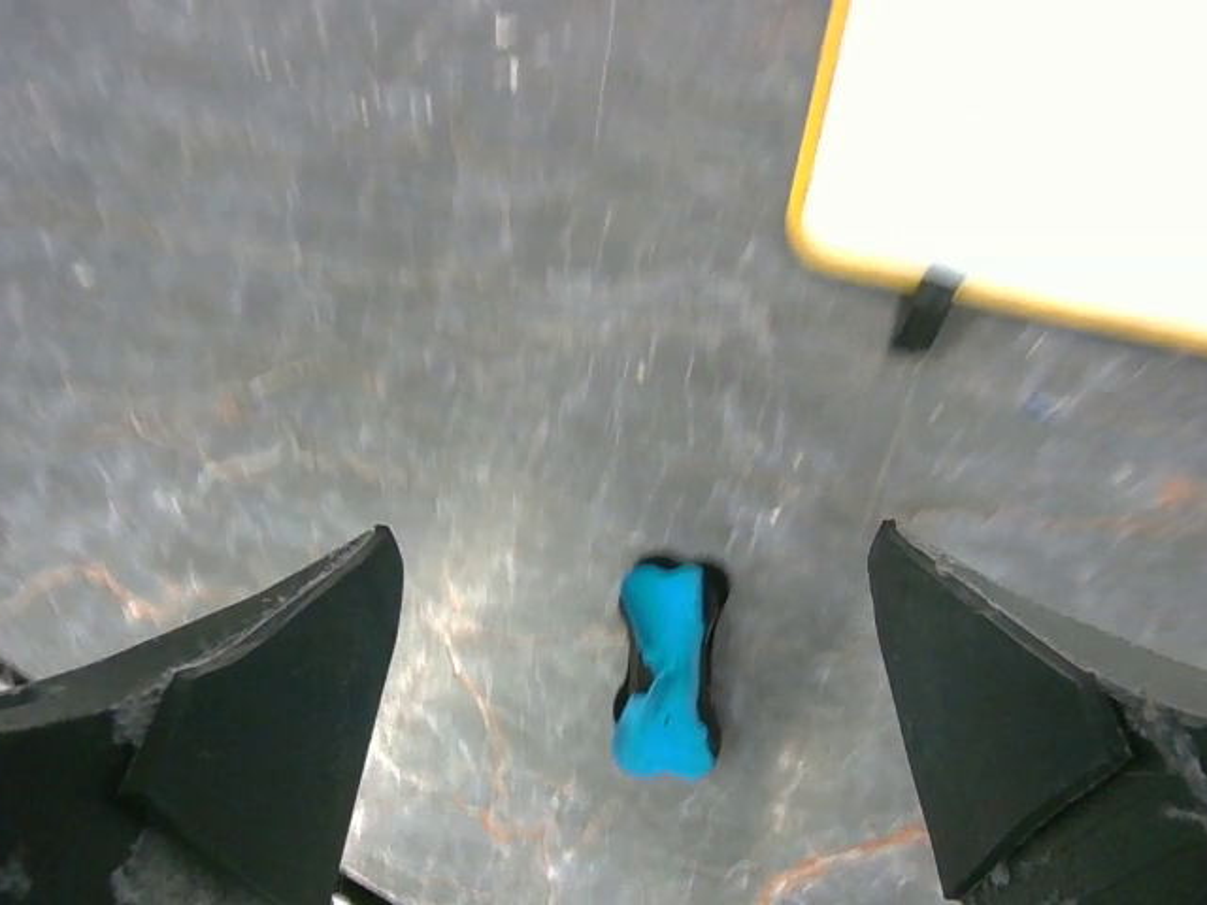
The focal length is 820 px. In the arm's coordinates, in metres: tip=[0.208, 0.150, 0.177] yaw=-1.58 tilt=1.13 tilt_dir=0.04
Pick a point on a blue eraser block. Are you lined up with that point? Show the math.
Blue eraser block: at (674, 592)
Going straight down, the gripper lands at: (684, 599)
Error right in the image ≈ -0.004 m
Error up in the image ≈ 0.003 m
Image right, in the arm's axes = (cos(yaw), sin(yaw)) = (cos(-1.58), sin(-1.58)) = (-0.009, -1.000)
Image up, in the arm's axes = (-sin(yaw), cos(yaw)) = (1.000, -0.009)
Move = error right * image right + error up * image up = -0.004 * (-0.009, -1.000) + 0.003 * (1.000, -0.009) = (0.003, 0.004) m
Target = tip + move = (0.208, 0.150) + (0.003, 0.004) = (0.211, 0.154) m
Distance to move = sqrt(0.003^2 + 0.004^2) = 0.005 m
Lined up (within 0.02 m)? 0.005 < 0.02, so yes
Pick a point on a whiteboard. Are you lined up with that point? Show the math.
Whiteboard: at (1162, 164)
Going straight down, the gripper lands at: (684, 599)
Error right in the image ≈ 0.161 m
Error up in the image ≈ 0.136 m
Image right, in the arm's axes = (cos(yaw), sin(yaw)) = (cos(-1.58), sin(-1.58)) = (-0.009, -1.000)
Image up, in the arm's axes = (-sin(yaw), cos(yaw)) = (1.000, -0.009)
Move = error right * image right + error up * image up = 0.161 * (-0.009, -1.000) + 0.136 * (1.000, -0.009) = (0.135, -0.162) m
Target = tip + move = (0.208, 0.150) + (0.135, -0.162) = (0.343, -0.012) m
Distance to move = sqrt(0.135^2 + (-0.162)^2) = 0.211 m
Lined up (within 0.02 m)? 0.211 >= 0.02, so no
